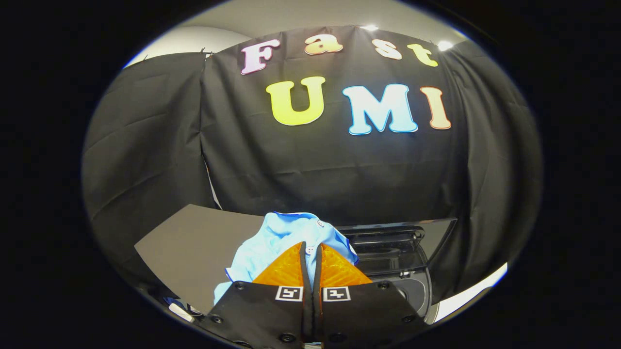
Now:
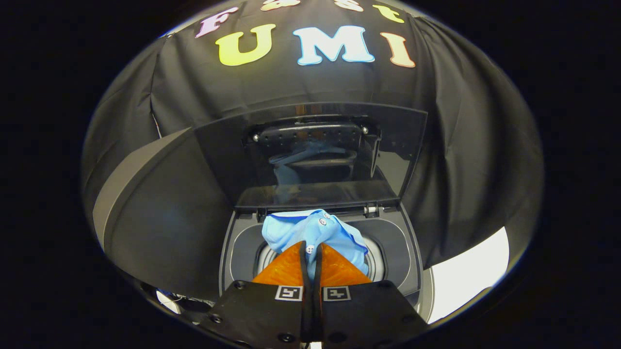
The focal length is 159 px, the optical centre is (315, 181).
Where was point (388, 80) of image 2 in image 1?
[427, 148]
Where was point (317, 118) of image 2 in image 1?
[389, 234]
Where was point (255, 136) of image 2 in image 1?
hidden
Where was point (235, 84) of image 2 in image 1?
[289, 147]
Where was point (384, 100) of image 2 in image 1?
[422, 169]
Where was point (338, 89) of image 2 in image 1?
[384, 161]
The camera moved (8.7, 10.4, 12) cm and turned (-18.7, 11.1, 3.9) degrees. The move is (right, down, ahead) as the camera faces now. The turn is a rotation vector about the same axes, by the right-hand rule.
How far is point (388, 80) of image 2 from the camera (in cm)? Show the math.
In image 1: (427, 148)
Lens distortion: too large to triangulate
Estimated depth ≈ 56.9 cm
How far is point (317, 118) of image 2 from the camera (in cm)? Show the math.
In image 1: (389, 234)
Lens distortion: too large to triangulate
Estimated depth ≈ 18.7 cm
